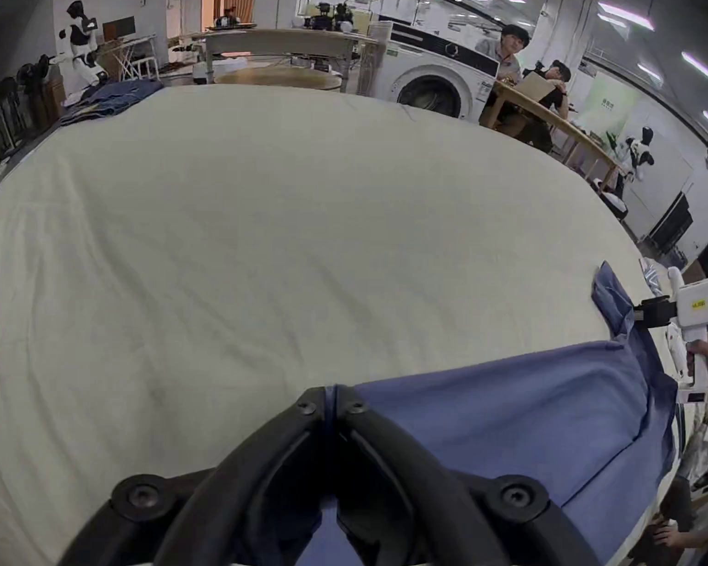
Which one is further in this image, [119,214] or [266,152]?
[266,152]

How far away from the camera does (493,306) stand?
0.248 m

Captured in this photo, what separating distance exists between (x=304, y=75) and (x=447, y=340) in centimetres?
169.6

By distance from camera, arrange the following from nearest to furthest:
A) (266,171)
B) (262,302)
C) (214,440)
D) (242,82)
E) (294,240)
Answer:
(214,440) → (262,302) → (294,240) → (266,171) → (242,82)

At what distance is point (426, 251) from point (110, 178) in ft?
1.370

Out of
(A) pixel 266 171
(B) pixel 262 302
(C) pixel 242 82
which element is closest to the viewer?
(B) pixel 262 302

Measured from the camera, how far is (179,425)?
0.125m

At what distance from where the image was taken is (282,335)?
0.181m

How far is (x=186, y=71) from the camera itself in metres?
2.600

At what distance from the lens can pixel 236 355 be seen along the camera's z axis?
0.164 metres

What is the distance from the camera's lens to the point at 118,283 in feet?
0.533

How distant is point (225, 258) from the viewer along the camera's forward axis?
20.6 centimetres

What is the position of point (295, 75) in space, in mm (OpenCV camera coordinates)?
(-313, -1239, 1206)

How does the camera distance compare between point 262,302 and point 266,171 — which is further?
point 266,171

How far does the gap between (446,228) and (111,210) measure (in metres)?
0.398

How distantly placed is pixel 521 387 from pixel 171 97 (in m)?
0.850

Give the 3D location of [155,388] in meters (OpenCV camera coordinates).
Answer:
(-0.131, 0.073, 0.133)

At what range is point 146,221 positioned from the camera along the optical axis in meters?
0.206

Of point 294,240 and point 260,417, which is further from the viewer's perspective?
point 294,240

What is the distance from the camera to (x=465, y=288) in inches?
9.91

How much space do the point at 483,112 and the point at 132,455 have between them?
5.834 feet

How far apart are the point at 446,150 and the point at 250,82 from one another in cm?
120.4

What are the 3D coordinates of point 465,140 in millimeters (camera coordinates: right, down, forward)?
(295, -358, 571)
